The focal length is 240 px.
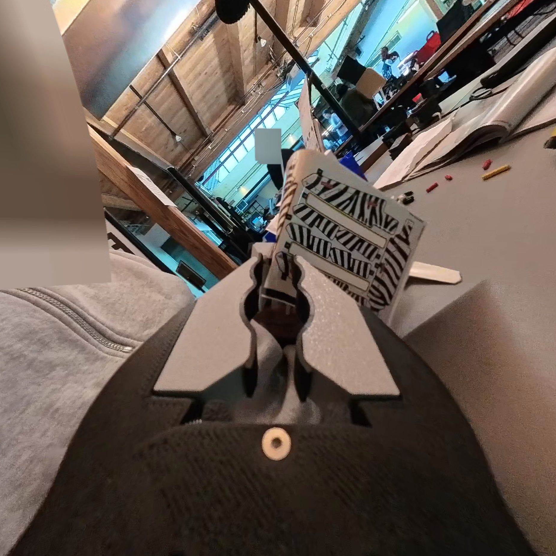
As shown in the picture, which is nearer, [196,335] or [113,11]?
[196,335]

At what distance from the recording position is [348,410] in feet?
0.20

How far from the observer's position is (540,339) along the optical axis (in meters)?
0.12

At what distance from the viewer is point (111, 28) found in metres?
1.83

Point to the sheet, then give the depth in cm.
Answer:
[348, 236], 15.6 cm

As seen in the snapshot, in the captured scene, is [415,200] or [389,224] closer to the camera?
[389,224]

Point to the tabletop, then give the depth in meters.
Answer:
(502, 227), 0.193 meters

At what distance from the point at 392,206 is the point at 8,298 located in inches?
10.58

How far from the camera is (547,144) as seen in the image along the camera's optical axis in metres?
0.20

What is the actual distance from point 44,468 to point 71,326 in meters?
0.09

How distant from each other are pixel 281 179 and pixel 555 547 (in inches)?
75.99

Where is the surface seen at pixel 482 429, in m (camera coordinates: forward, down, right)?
(0.113, 0.071, 0.096)

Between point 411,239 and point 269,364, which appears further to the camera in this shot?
point 269,364

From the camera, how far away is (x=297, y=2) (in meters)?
4.70

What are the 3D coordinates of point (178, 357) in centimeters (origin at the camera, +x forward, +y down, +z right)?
(7.2, 2.4, -3.0)

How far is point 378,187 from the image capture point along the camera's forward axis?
21.30 inches

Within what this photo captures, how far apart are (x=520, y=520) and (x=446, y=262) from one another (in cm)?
17.5

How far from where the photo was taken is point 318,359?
0.07m

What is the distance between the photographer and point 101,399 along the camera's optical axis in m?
0.06
